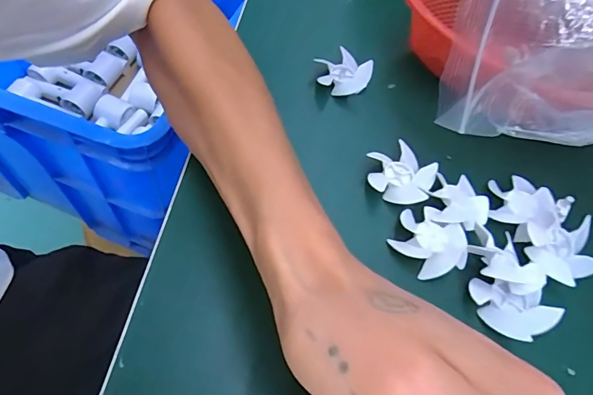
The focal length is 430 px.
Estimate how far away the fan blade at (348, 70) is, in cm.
32.5
